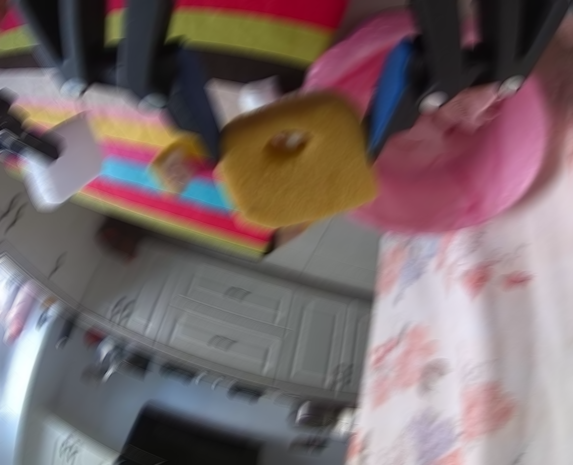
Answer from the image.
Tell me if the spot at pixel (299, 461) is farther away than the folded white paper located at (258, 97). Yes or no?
Yes

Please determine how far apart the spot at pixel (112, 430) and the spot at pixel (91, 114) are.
About 227.9 cm apart.

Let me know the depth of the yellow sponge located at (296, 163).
Maybe 11.5 cm.

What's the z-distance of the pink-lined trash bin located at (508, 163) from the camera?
That's 24.0 cm.

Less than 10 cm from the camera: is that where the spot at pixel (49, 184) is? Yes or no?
No

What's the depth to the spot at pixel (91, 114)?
The spot at pixel (91, 114) sits about 35.0 cm away.

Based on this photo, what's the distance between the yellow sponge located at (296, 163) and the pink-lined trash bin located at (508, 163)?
About 27.7 cm, straight-line.

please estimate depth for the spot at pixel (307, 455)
About 171.1 cm.

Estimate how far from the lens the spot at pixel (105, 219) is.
159.5 cm from the camera.

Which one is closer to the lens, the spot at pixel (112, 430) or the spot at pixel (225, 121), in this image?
The spot at pixel (225, 121) sits closer.

